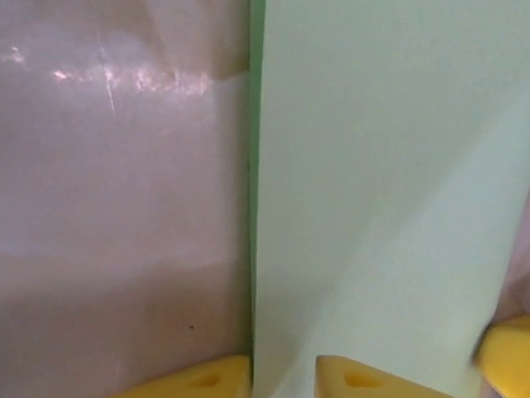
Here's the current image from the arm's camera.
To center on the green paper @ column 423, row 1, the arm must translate right.
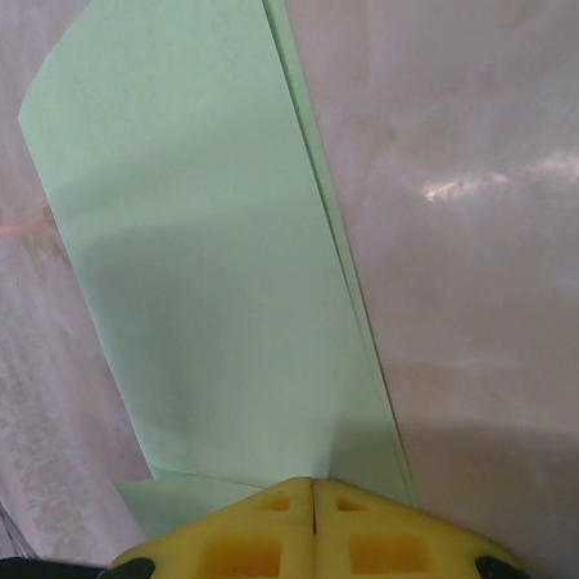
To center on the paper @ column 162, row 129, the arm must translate left.
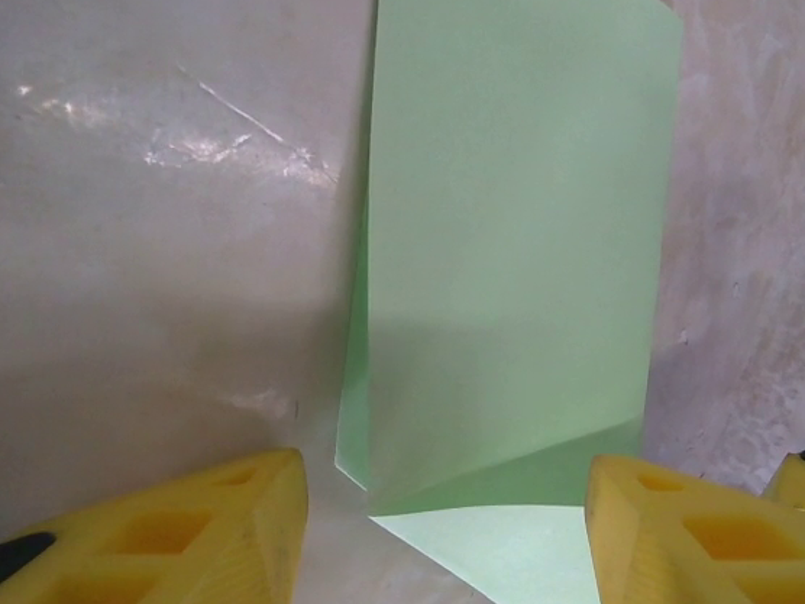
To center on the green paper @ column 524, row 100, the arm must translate right.
